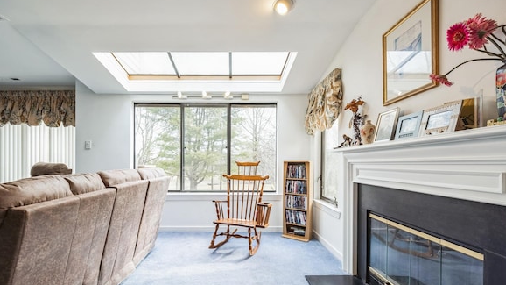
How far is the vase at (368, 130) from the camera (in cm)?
198.8
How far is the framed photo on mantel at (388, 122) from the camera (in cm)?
181.5
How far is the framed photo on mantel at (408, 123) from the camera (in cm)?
157.6
